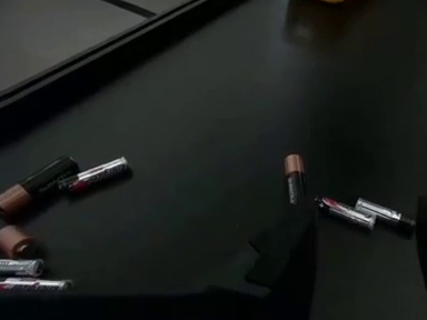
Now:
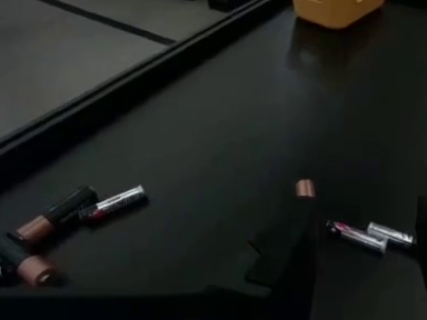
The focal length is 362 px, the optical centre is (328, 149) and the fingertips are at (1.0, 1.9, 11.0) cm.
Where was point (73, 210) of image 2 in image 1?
[53, 180]
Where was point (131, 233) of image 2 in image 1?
[114, 205]
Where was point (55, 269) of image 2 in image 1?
[33, 239]
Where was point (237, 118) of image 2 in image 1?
[227, 91]
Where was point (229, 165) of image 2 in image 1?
[217, 138]
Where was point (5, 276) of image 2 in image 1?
out of view
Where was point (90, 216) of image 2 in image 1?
[71, 186]
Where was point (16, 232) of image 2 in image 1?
out of view
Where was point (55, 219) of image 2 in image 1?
[32, 189]
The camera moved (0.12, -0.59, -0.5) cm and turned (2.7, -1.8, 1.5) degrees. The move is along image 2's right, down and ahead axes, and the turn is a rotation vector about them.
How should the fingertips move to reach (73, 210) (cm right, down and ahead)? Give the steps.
Same point in image 1: (53, 180)
Lens distortion: small
Corrected for the turn = (53, 180) rotated by (-2.7, 1.8, -1.5) degrees = (70, 203)
Parallax in y = 203 - 210 = -7 px, too small to triangulate
Depth: about 25.0 cm
Right of the camera: about -17.8 cm
Down from the camera: about 4.3 cm
Offset = (right, down, depth) - fingertips = (-17.8, 4.3, 25.0) - (1.0, 1.9, 11.0) = (-18.8, 2.4, 14.0) cm
Would the fingertips close on that exact spot? no
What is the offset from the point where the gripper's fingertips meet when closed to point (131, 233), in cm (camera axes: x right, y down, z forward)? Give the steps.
Same point in image 1: (114, 205)
Lens distortion: small
Corrected for the turn = (114, 205) rotated by (-2.7, 1.8, -1.5) degrees = (129, 227)
Parallax in y = 227 - 233 = -6 px, too small to triangulate
Depth: about 24.9 cm
Right of the camera: about -13.7 cm
Down from the camera: about 5.8 cm
Offset = (right, down, depth) - fingertips = (-13.7, 5.8, 24.9) - (1.0, 1.9, 11.0) = (-14.7, 3.9, 13.9) cm
Would the fingertips close on that exact spot? no
